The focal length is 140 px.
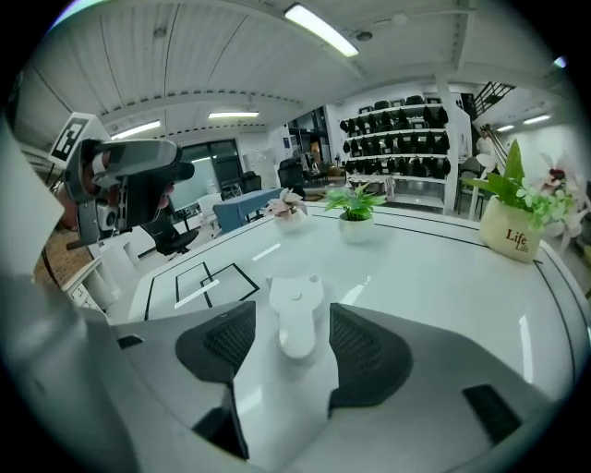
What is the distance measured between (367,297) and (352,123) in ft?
10.722

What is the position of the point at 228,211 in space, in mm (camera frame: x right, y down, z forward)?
(-743, -266, 1486)

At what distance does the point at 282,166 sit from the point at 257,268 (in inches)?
103.16

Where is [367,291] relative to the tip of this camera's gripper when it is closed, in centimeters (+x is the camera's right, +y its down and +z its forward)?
(8.8, 1.0, 3.2)

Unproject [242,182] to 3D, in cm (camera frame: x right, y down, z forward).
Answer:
(-119.8, -121.0, 301.6)

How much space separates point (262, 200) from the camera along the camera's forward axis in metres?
1.552

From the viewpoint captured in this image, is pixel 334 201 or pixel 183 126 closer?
pixel 334 201

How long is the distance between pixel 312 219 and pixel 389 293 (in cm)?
26.5

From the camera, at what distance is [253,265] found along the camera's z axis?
0.739 feet

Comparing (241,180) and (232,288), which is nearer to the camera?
(232,288)

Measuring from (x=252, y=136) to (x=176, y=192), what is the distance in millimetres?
3161

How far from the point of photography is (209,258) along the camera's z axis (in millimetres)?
277

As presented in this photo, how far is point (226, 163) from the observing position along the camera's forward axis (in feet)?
14.079

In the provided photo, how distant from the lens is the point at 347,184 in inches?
86.92

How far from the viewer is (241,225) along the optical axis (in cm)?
141.4

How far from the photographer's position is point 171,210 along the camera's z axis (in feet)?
11.094

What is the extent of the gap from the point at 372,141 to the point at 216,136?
4449 millimetres

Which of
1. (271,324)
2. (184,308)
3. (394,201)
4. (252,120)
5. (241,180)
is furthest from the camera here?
(252,120)

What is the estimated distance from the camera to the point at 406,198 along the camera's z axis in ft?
7.756

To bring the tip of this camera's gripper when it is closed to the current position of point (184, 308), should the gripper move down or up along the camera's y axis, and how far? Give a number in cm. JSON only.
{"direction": "down", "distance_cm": 5.6}

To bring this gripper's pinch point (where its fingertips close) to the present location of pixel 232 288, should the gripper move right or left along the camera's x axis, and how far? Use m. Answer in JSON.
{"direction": "left", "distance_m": 0.082}

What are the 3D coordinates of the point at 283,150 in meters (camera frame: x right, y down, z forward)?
(-0.434, -3.337, 5.005)

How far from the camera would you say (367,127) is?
7.080ft

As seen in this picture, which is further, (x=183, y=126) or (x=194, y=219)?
(x=194, y=219)

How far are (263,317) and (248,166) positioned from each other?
5015 mm

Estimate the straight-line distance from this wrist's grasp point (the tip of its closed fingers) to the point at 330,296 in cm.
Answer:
6.4

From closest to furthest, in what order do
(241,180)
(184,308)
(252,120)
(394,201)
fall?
(184,308), (394,201), (241,180), (252,120)
